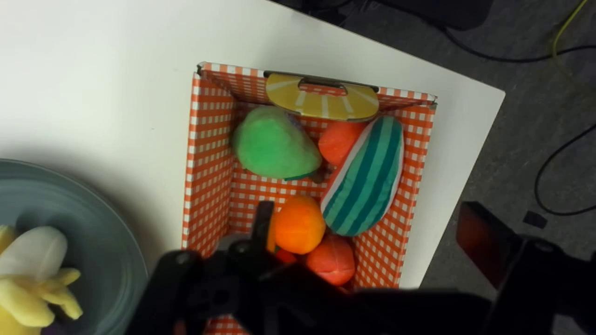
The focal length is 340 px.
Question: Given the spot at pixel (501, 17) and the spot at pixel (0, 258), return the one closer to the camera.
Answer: the spot at pixel (0, 258)

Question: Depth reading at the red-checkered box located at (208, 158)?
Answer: 27.8 cm

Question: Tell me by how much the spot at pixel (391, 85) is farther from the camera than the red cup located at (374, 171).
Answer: no red cup in view

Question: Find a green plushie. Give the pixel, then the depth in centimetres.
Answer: (274, 144), 28.8 cm

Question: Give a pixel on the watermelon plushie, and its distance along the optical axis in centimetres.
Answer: (367, 174), 26.7 cm

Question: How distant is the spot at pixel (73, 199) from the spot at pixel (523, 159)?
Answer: 130.8 cm

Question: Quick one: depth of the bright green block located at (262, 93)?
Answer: not found

